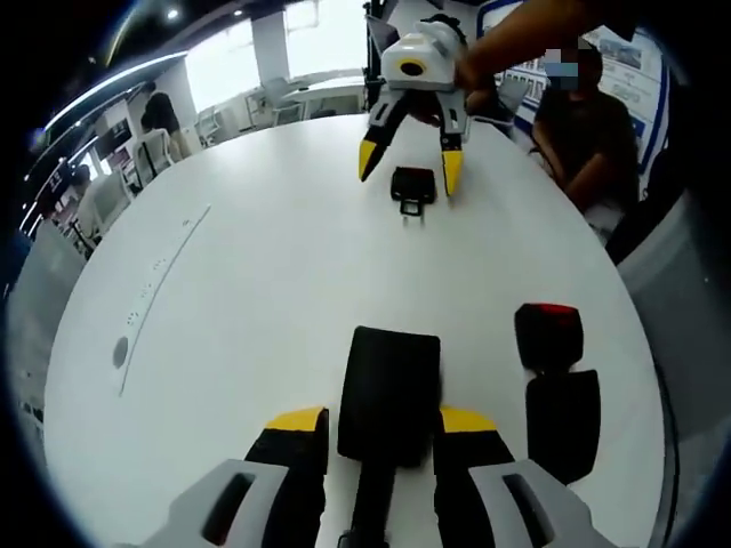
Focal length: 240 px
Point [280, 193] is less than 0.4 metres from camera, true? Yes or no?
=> yes
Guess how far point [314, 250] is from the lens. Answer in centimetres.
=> roughly 22.2 centimetres
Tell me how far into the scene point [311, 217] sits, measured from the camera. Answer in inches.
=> roughly 10.0 inches
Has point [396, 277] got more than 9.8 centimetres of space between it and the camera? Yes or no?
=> yes
